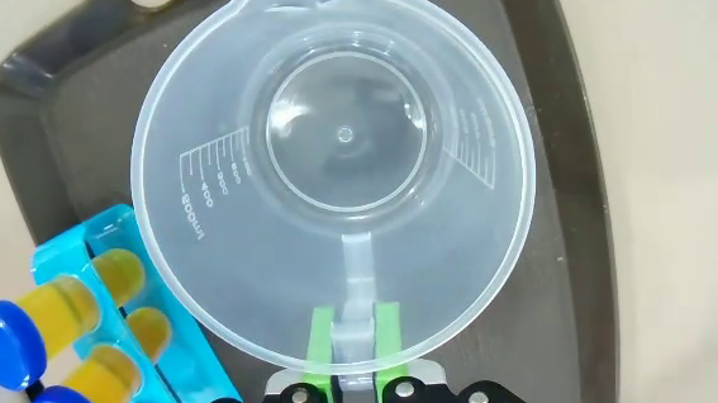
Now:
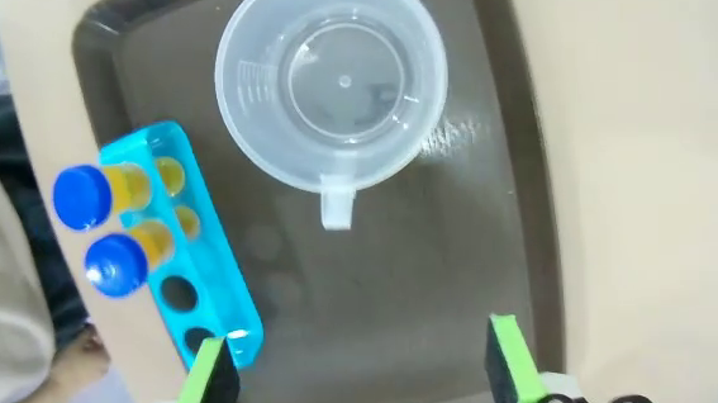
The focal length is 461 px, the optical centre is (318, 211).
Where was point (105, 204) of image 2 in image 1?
[36, 355]
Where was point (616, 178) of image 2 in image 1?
[672, 220]
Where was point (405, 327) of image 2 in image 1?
out of view
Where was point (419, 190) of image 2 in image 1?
hidden
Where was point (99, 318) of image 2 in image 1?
out of view
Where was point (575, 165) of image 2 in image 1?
[630, 212]
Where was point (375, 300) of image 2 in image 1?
hidden
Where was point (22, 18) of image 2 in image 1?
out of view
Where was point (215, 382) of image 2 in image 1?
on the gripper
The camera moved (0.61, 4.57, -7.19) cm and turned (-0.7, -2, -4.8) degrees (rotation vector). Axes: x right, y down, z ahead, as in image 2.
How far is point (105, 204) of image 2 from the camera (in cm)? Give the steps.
In image 1: (36, 355)
Lens distortion: too large to triangulate
Depth: about 21.4 cm
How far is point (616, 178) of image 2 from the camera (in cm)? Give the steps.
In image 1: (672, 220)
Lens distortion: too large to triangulate
Depth: about 28.8 cm
